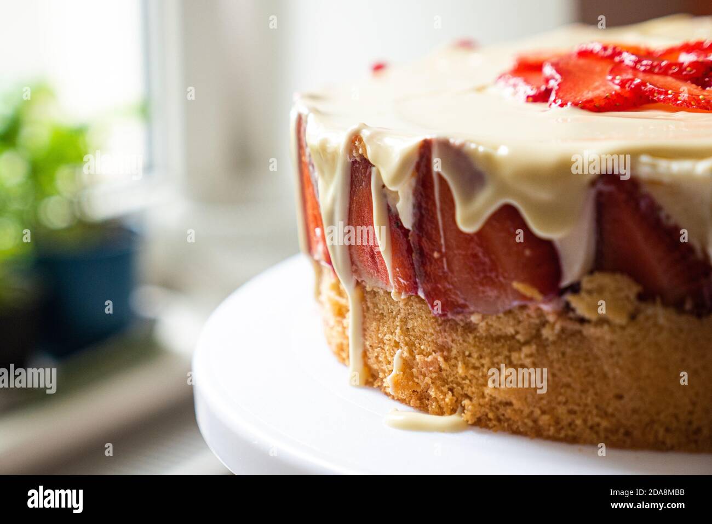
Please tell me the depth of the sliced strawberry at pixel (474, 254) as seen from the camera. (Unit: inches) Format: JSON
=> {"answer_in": 12}
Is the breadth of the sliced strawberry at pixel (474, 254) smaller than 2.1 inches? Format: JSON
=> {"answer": true}
